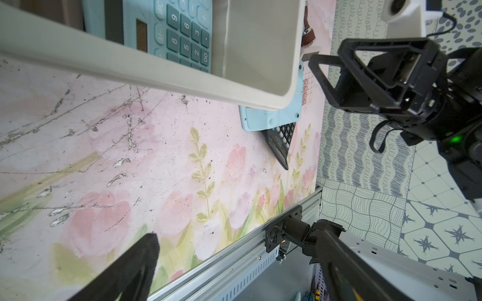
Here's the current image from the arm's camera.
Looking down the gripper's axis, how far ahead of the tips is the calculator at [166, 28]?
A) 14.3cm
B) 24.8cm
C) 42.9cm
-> A) 14.3cm
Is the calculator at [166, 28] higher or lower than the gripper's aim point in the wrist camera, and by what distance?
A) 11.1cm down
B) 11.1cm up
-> B) 11.1cm up
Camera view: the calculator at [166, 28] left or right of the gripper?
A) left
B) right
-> A) left
